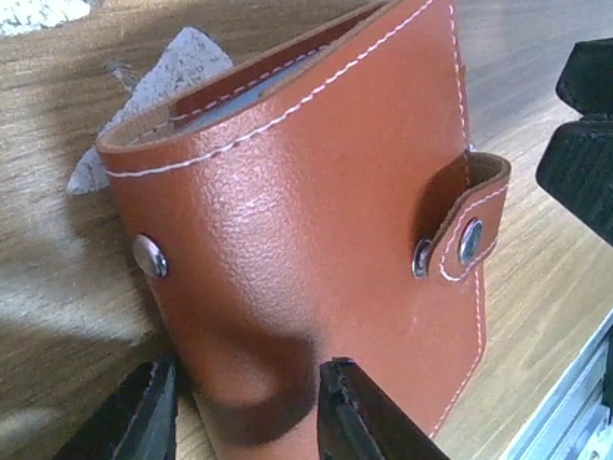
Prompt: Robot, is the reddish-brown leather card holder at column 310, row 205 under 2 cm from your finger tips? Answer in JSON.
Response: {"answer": false}

